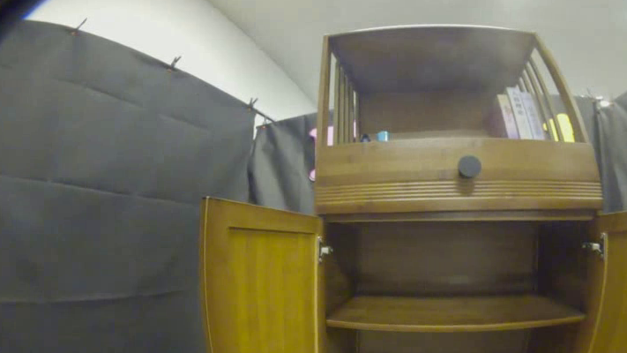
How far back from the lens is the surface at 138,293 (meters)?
0.915
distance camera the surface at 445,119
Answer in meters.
0.875
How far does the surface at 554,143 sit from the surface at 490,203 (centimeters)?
21.5
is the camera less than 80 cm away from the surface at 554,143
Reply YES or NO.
YES
